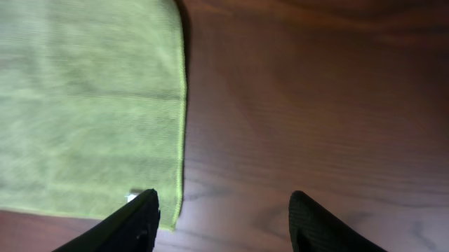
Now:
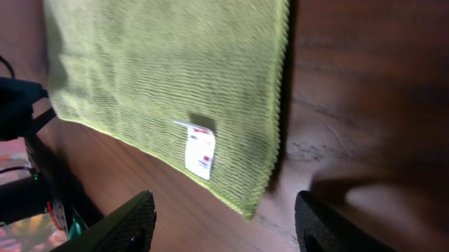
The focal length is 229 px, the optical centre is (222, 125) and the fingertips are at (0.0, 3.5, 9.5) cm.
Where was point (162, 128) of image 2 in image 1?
[105, 200]
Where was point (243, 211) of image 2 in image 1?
[168, 227]
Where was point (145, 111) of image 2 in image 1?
[87, 192]
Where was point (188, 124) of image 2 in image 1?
[129, 195]
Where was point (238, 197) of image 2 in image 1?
[165, 220]
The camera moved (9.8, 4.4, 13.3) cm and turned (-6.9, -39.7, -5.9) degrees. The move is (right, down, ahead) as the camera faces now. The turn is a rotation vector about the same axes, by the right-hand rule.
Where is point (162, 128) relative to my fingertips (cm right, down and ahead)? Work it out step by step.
In image 1: (105, 200)
Lens distortion: small
Corrected for the turn = (105, 200) rotated by (6.9, 39.7, 5.9) degrees = (269, 161)
Disparity in x = 269 - 162 = 107 px
Pixels from centre = 269 - 222 = 47 px
Depth = (focal length · move right - pixels from centre · move ahead) / disparity = (229 · 9.8 - 47 · 13.3) / 107 = (2244.2 - 625.1) / 107 = 1619.1 / 107 = 15.1 cm
Right of the camera = (x - centre x) · depth / focal length = (162 - 222) · 15.1 / 229 = -4.0 cm
Down from the camera = (y - centre y) · depth / focal length = (128 - 125) · 15.1 / 229 = 0.2 cm
Offset = (right, down, depth) - fingertips = (-4.0, 0.2, 15.1) - (0.0, 3.5, 9.5) = (-4.0, -3.3, 5.6) cm
Would the fingertips close on that exact spot? no
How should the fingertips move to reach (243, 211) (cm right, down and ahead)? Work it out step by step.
In image 1: (168, 227)
Lens distortion: small
Corrected for the turn = (168, 227) rotated by (6.9, 39.7, 5.9) degrees = (325, 203)
Disparity in x = 325 - 243 = 82 px
Pixels from centre = 325 - 222 = 103 px
Depth = (focal length · move right - pixels from centre · move ahead) / disparity = (229 · 9.8 - 103 · 13.3) / 82 = (2244.2 - 1369.9) / 82 = 874.3 / 82 = 10.7 cm
Right of the camera = (x - centre x) · depth / focal length = (243 - 222) · 10.7 / 229 = 1.0 cm
Down from the camera = (y - centre y) · depth / focal length = (211 - 125) · 10.7 / 229 = 4.0 cm
Offset = (right, down, depth) - fingertips = (1.0, 4.0, 10.7) - (0.0, 3.5, 9.5) = (1.0, 0.5, 1.2) cm
Would the fingertips close on that exact spot? maybe
